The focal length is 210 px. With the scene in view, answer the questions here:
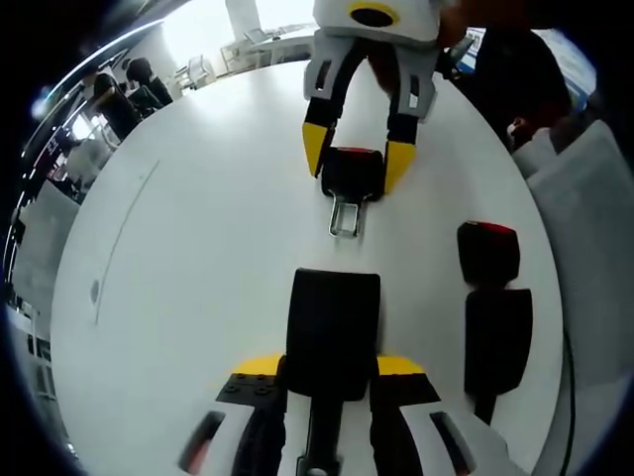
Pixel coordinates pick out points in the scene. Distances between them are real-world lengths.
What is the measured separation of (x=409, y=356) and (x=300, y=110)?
1.004 ft

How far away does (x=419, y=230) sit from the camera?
0.510 feet

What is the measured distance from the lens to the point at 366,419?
0.342 ft

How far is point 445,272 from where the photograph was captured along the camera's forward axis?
14.0 cm

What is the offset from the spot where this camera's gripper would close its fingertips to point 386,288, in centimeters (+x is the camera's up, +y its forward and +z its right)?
(3.4, 2.4, 3.8)

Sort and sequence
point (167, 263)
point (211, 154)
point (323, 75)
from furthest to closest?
point (211, 154) > point (167, 263) > point (323, 75)

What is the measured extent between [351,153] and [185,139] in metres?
0.294

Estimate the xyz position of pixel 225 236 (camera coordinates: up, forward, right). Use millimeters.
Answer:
(14, 167, -88)

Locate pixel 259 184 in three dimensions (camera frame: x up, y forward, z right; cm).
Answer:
(6.5, 18.7, -6.5)

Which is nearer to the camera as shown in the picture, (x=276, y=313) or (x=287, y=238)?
(x=276, y=313)

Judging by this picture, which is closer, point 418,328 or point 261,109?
point 418,328

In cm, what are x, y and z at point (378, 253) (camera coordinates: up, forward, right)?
(-0.1, 15.0, 3.8)

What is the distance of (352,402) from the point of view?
4.35 inches

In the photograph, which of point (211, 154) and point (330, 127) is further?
point (211, 154)

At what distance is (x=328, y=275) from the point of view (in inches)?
4.40

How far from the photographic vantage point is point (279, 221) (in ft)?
0.550

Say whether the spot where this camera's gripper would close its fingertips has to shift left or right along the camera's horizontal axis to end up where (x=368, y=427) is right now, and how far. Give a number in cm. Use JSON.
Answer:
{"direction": "right", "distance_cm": 2.4}

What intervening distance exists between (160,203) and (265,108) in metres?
0.204

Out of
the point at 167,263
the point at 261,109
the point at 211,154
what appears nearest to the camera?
the point at 167,263

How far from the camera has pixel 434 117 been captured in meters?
0.224

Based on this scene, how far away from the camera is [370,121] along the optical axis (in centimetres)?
21.9

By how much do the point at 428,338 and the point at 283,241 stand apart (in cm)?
12.8

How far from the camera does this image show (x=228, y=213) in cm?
17.6

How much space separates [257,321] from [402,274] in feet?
0.357

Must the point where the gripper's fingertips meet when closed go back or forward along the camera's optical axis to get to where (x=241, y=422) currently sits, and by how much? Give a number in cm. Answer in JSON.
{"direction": "back", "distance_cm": 7.1}

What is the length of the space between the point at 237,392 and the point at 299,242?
11.5cm

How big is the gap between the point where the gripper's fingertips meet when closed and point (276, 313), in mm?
47
